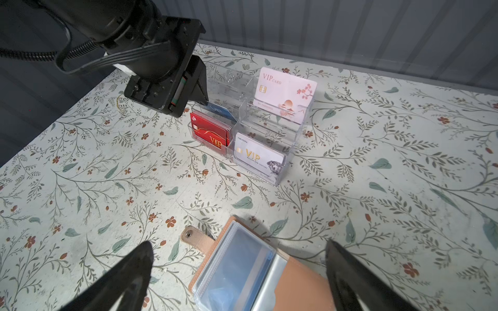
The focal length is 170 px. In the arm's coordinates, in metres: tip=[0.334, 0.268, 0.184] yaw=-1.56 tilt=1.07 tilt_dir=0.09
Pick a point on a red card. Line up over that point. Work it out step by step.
Red card: pixel (208, 131)
Spot straight below the gripper: (255, 266)
Gap right in the image ≈ -0.073 m
Gap up in the image ≈ 0.197 m
Image right, in the arm's axes = (cos(yaw), sin(yaw)) = (cos(-1.56), sin(-1.56)) = (0.011, -1.000)
Image up, in the arm's axes = (-sin(yaw), cos(yaw)) = (1.000, 0.011)
Move = gap right × image right + gap up × image up = -0.073 × (0.011, -1.000) + 0.197 × (1.000, 0.011) = (0.196, 0.075) m
New position = tip + move = (0.334, 0.268) + (0.196, 0.075) = (0.530, 0.343) m
Distance to move = √(0.196² + 0.075²) = 0.210 m
Already lined up (within 0.02 m)? 0.210 ≥ 0.02, so no
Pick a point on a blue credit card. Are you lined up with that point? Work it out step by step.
Blue credit card: pixel (220, 111)
Spot straight below the gripper: (255, 266)
Gap right in the image ≈ -0.048 m
Gap up in the image ≈ 0.220 m
Image right, in the arm's axes = (cos(yaw), sin(yaw)) = (cos(-1.56), sin(-1.56)) = (0.011, -1.000)
Image up, in the arm's axes = (-sin(yaw), cos(yaw)) = (1.000, 0.011)
Move = gap right × image right + gap up × image up = -0.048 × (0.011, -1.000) + 0.220 × (1.000, 0.011) = (0.219, 0.050) m
New position = tip + move = (0.334, 0.268) + (0.219, 0.050) = (0.553, 0.318) m
Distance to move = √(0.219² + 0.050²) = 0.225 m
Lined up (within 0.02 m)? 0.225 ≥ 0.02, so no
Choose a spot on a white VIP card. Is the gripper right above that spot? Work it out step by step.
White VIP card: pixel (265, 159)
Spot straight below the gripper: (255, 266)
Gap right in the image ≈ 0.024 m
Gap up in the image ≈ 0.132 m
Image right, in the arm's axes = (cos(yaw), sin(yaw)) = (cos(-1.56), sin(-1.56)) = (0.011, -1.000)
Image up, in the arm's axes = (-sin(yaw), cos(yaw)) = (1.000, 0.011)
Move = gap right × image right + gap up × image up = 0.024 × (0.011, -1.000) + 0.132 × (1.000, 0.011) = (0.132, -0.023) m
New position = tip + move = (0.334, 0.268) + (0.132, -0.023) = (0.466, 0.245) m
Distance to move = √(0.132² + (-0.023)²) = 0.134 m
Lined up (within 0.02 m)? 0.134 ≥ 0.02, so no
